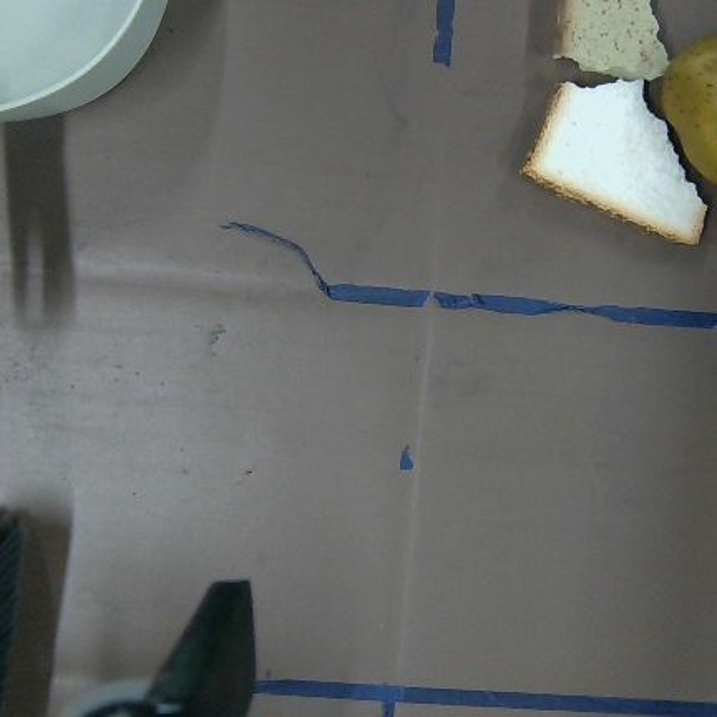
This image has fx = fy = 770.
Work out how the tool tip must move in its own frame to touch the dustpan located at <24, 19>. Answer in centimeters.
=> 23.8 to the left, 19.4 up, 29.1 forward
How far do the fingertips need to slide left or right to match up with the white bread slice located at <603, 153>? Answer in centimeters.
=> 8.5 to the right
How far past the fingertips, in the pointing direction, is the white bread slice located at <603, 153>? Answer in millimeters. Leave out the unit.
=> 289
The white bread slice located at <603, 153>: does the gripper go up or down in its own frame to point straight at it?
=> up
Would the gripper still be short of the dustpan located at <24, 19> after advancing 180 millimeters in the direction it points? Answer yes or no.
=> yes
